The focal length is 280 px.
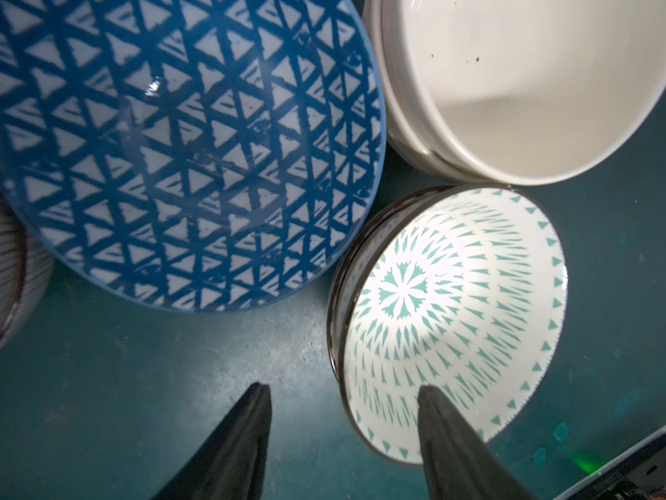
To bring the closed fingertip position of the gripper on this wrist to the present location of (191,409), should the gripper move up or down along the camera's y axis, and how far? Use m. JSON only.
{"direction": "down", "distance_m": 0.040}

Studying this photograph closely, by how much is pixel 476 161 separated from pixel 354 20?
63 mm

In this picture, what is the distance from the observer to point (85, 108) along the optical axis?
11.0cm

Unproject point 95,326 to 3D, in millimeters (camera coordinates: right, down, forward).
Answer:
(-125, 38, 155)

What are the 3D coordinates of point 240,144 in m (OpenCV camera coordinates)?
(-0.042, -0.045, 0.129)

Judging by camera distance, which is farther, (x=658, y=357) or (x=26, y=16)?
(x=658, y=357)

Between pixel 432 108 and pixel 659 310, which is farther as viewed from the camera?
pixel 659 310

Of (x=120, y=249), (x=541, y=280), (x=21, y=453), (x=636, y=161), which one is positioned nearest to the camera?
(x=120, y=249)

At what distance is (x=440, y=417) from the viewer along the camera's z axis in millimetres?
77

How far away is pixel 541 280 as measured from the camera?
0.133 metres

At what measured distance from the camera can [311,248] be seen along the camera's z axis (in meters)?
0.122

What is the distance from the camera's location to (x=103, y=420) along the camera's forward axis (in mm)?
164

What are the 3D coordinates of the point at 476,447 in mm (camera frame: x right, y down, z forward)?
(34, 44, 66)

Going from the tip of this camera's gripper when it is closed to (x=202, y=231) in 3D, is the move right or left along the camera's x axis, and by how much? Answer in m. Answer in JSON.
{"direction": "left", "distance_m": 0.064}

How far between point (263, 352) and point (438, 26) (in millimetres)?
190

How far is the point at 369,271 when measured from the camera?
0.347 feet

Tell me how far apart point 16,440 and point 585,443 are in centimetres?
42.2

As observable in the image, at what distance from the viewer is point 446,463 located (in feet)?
0.242

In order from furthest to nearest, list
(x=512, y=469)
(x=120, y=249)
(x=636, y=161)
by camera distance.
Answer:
(x=512, y=469)
(x=636, y=161)
(x=120, y=249)

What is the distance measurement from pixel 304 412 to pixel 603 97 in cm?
22.3

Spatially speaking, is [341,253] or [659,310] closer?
[341,253]

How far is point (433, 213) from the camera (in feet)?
0.448

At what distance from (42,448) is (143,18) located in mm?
207

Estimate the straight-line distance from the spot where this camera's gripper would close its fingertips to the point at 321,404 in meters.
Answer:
0.105

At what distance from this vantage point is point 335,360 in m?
0.123

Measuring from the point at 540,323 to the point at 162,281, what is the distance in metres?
0.176

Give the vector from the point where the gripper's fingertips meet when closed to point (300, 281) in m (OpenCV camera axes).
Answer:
(-0.018, -0.036, 0.019)
